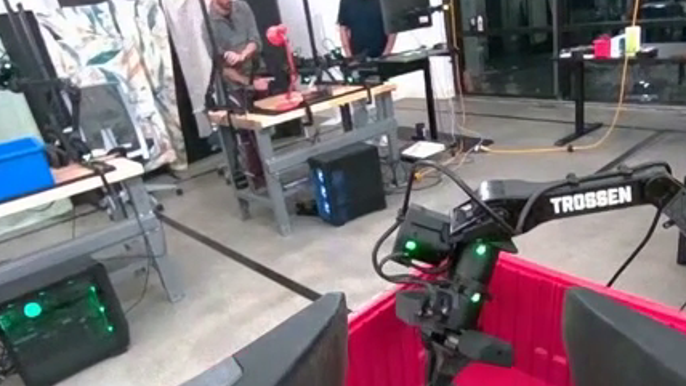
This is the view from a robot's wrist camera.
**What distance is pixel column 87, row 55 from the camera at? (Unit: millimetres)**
5041 mm

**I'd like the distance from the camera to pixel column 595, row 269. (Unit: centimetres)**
260.6 cm

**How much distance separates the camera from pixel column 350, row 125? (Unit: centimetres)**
413.0 cm

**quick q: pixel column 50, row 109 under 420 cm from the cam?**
yes

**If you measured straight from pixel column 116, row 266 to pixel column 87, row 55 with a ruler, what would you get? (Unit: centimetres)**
255.3 cm

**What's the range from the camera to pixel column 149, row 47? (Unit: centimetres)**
547.6 cm

